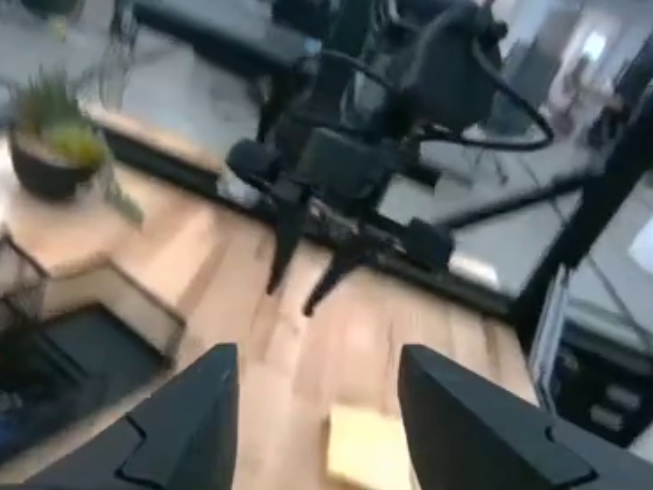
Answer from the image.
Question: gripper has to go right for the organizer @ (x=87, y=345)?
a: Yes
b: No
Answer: b

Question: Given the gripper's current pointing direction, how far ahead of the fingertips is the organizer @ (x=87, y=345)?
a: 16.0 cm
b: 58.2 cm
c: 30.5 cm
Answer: c

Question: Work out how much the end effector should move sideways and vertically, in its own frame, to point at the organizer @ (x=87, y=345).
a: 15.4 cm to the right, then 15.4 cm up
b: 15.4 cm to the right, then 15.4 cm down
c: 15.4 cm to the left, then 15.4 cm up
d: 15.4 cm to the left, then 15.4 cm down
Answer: d

